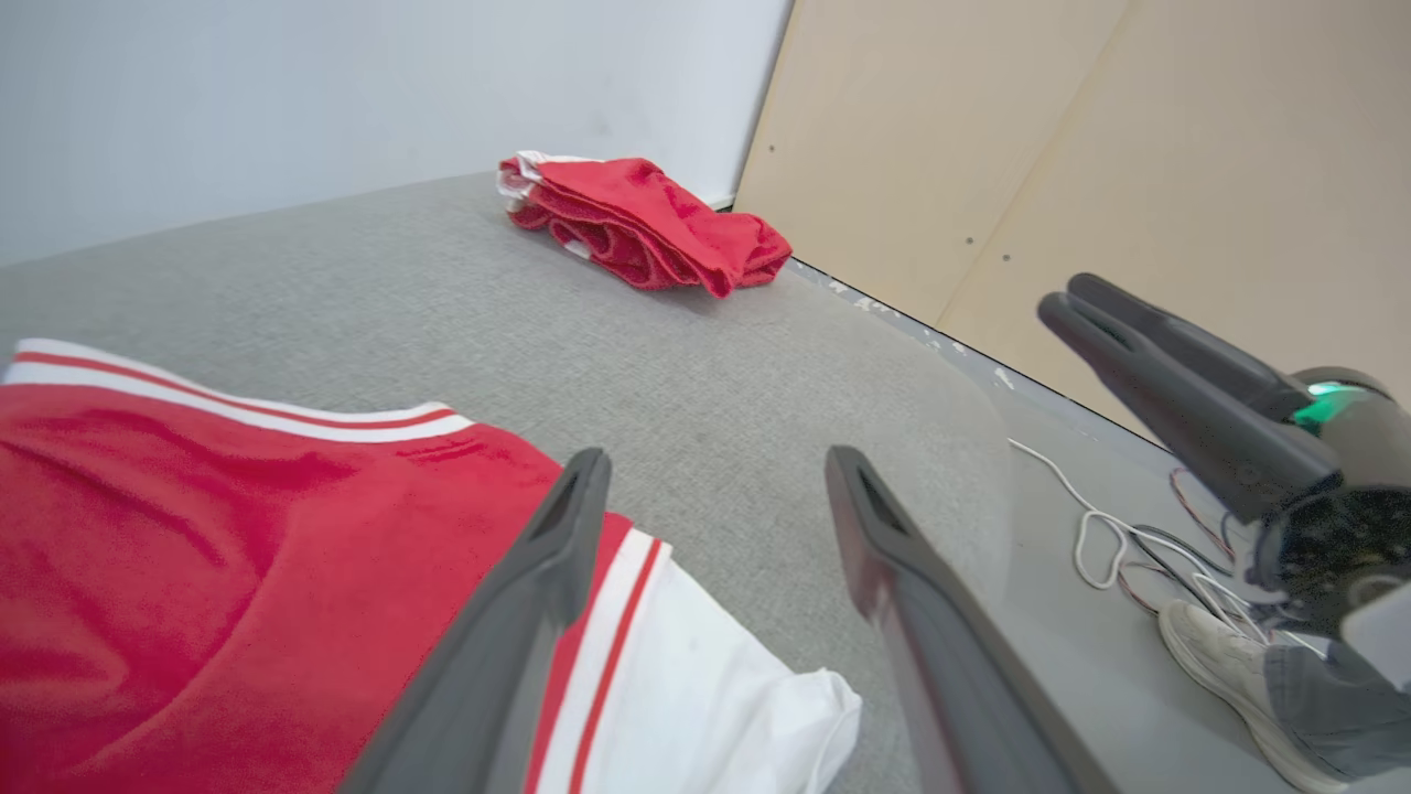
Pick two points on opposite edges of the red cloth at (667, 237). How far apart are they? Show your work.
True span ≈ 17.6 cm
Edges: (530, 166), (759, 284)
Span in pixels = √((759 − 530)² + (284 − 166)²) = 258 px
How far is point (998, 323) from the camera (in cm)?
123.6
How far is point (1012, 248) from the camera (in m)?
1.147
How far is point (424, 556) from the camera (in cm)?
14.6
